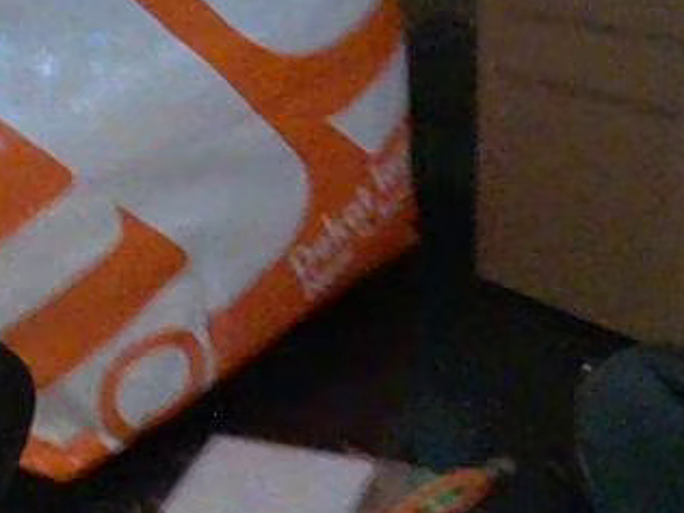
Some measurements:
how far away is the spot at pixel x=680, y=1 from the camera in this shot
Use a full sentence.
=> The spot at pixel x=680, y=1 sits 356 millimetres from the camera.
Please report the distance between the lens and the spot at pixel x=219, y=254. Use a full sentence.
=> Measured from the camera, the spot at pixel x=219, y=254 is 380 millimetres away.
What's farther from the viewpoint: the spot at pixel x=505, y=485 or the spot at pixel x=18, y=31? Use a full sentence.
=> Of the spot at pixel x=505, y=485 and the spot at pixel x=18, y=31, the one sitting further away is the spot at pixel x=505, y=485.
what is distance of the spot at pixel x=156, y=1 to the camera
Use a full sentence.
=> The distance between the lens and the spot at pixel x=156, y=1 is 321 millimetres.
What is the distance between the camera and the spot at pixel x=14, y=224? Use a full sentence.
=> From the viewpoint of this photo, the spot at pixel x=14, y=224 is 316 millimetres away.
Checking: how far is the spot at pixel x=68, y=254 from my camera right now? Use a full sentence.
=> The scene depth at the spot at pixel x=68, y=254 is 332 millimetres.
